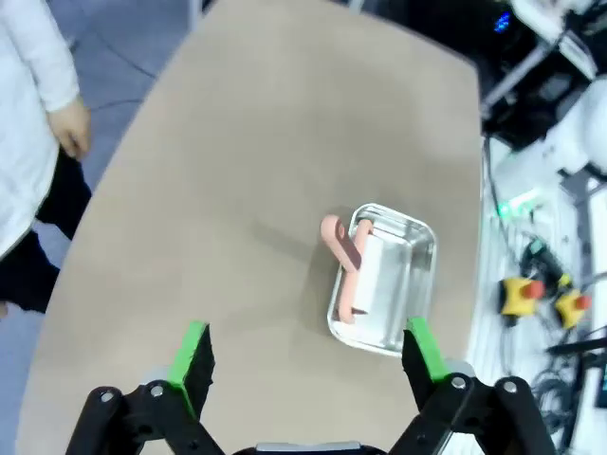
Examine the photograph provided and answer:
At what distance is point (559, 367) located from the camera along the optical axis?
2.177ft

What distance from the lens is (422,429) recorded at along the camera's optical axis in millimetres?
77

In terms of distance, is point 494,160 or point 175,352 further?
point 494,160

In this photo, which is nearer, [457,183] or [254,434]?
[254,434]

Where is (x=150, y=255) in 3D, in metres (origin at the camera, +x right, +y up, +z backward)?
(-0.197, -0.029, -0.417)

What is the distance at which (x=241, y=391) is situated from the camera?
1.286ft

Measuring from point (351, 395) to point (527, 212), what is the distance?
25.81 inches

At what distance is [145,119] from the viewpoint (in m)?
0.471

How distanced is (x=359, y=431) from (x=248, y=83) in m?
0.553

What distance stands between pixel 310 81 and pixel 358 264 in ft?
1.120

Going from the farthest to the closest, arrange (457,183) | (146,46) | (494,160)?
(146,46), (494,160), (457,183)

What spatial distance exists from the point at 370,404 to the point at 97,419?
0.418m

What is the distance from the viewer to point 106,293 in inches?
15.33

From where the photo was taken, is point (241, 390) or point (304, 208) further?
point (304, 208)

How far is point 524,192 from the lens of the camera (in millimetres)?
711

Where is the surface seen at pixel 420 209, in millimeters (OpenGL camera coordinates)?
(188, 37, -527)

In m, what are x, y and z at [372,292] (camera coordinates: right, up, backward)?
(0.088, -0.075, -0.427)

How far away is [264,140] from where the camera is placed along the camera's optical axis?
0.503m

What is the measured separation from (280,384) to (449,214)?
0.374 metres

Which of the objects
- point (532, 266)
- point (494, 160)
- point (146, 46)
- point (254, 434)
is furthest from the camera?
point (146, 46)

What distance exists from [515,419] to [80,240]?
48.7 centimetres

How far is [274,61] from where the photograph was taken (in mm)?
555

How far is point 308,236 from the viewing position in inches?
18.63
